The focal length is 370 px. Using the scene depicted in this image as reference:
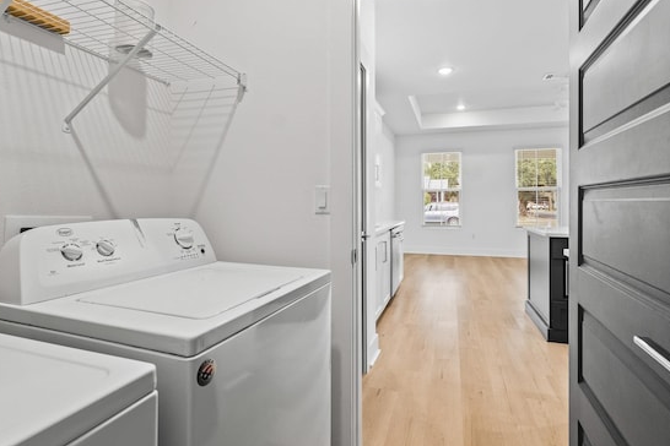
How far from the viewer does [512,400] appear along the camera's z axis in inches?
83.0

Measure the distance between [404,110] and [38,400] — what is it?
18.9ft

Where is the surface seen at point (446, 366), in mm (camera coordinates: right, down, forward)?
(766, 985, 2530)

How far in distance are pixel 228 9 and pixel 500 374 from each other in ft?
8.51

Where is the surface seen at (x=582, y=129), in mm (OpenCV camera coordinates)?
(743, -282, 1057)

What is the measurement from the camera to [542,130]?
6.73 m

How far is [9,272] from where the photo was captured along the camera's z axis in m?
0.96

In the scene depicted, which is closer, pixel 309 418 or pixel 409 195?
pixel 309 418

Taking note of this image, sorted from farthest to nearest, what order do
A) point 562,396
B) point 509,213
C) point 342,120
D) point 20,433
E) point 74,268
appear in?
point 509,213 > point 562,396 > point 342,120 > point 74,268 > point 20,433

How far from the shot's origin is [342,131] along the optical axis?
139 centimetres

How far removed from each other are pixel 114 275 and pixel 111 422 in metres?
0.68

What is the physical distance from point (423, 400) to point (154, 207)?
5.77ft

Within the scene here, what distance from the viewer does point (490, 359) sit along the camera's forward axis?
2631 mm

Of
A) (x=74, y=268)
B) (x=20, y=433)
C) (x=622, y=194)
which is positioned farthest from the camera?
(x=74, y=268)

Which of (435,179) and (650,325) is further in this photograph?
(435,179)

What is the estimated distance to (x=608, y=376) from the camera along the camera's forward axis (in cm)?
90

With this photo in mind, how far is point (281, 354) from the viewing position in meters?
0.98

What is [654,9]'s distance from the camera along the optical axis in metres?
0.65

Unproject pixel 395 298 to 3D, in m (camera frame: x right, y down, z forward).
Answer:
(0.71, 0.86, 4.25)

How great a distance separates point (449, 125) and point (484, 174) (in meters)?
1.25

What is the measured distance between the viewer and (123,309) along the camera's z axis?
888mm

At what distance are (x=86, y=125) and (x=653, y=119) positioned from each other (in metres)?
1.64

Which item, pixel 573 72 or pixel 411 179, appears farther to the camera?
pixel 411 179
